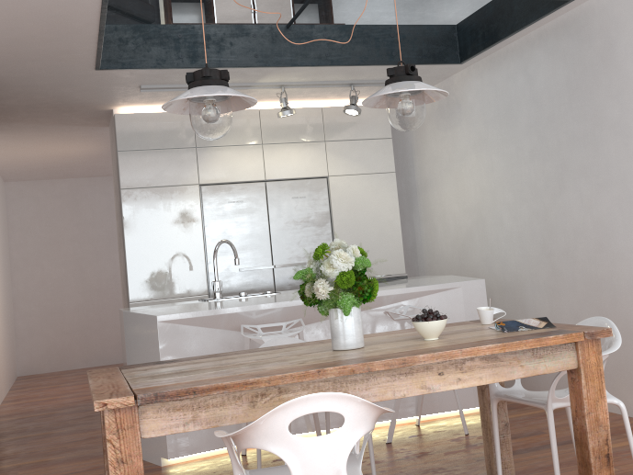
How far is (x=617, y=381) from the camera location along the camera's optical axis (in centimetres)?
490

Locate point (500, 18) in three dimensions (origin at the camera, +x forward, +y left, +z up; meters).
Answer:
(5.55, -1.28, 1.52)

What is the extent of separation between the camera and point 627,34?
178 inches

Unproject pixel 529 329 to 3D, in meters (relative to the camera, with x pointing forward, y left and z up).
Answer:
(3.31, -0.87, -0.37)

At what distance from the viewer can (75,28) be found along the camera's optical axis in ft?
14.8

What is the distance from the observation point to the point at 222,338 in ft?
16.2

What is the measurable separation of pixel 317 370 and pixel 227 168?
170 inches

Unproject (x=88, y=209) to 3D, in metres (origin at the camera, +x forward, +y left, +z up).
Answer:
(11.00, 3.04, 0.38)

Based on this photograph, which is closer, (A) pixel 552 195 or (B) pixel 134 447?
(B) pixel 134 447

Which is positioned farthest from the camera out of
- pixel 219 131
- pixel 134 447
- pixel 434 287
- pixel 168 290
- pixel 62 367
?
pixel 62 367

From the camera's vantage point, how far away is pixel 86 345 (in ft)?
35.8

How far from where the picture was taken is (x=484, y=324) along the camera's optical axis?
370 centimetres

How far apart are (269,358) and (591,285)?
105 inches

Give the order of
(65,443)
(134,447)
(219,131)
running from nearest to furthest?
(134,447), (219,131), (65,443)

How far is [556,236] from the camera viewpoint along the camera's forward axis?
5.38 metres

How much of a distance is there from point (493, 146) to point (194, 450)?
121 inches

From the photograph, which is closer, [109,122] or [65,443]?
[65,443]

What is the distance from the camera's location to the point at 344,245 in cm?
329

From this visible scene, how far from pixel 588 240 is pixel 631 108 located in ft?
2.98

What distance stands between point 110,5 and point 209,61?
80cm

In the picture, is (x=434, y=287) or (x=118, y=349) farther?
(x=118, y=349)

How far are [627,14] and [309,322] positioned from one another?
8.55ft

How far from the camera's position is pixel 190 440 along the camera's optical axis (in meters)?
4.80
